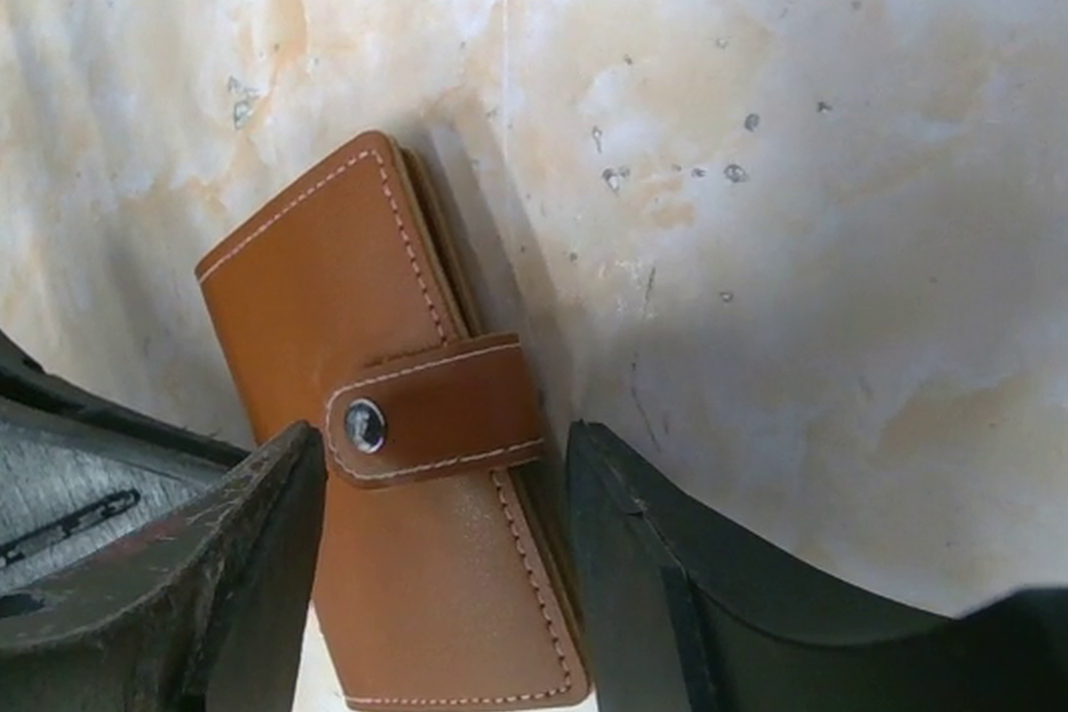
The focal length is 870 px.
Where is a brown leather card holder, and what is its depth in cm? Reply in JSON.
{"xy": [363, 356], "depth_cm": 16.4}
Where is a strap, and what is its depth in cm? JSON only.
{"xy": [439, 412], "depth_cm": 15.1}
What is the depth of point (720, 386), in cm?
13.5
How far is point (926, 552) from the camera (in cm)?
11.9
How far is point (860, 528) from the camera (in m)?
0.12
